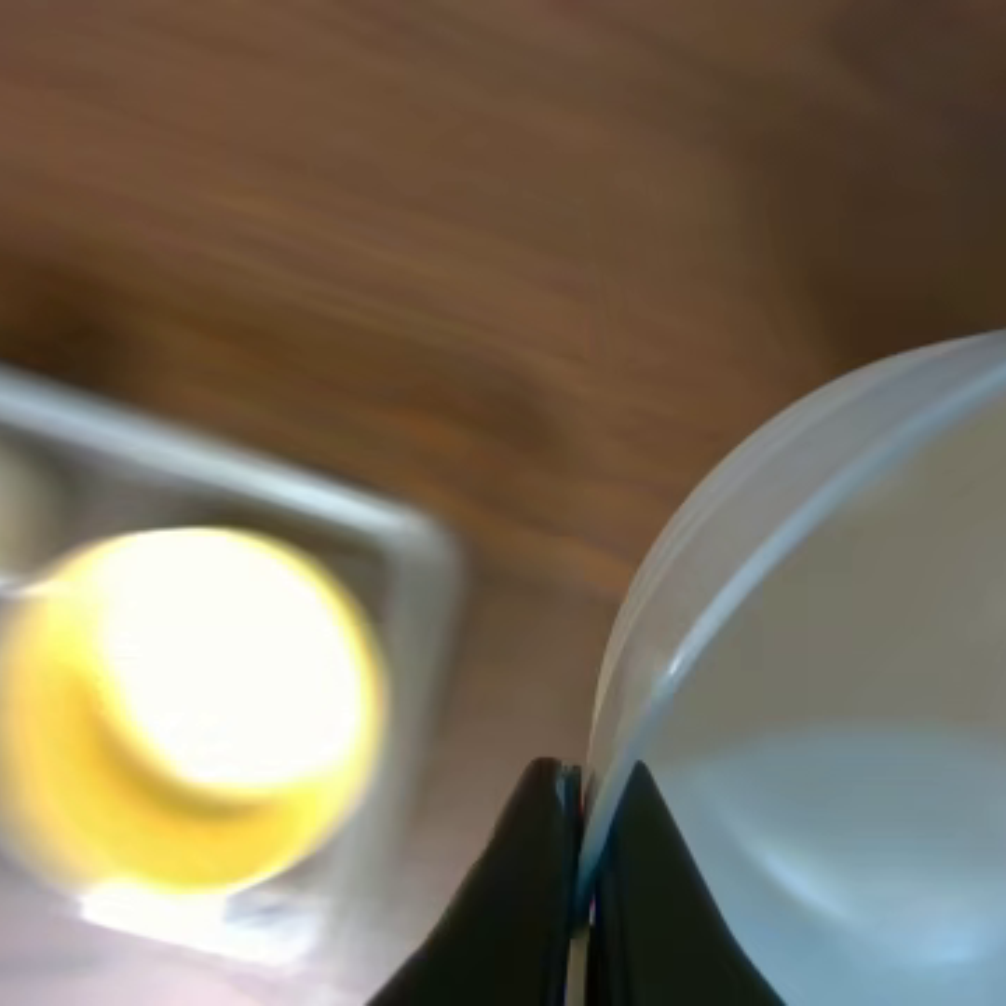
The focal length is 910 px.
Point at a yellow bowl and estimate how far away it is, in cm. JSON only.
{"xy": [96, 806], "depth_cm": 30.4}
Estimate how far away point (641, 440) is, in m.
0.362
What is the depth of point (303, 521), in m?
0.351
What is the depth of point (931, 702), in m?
0.129
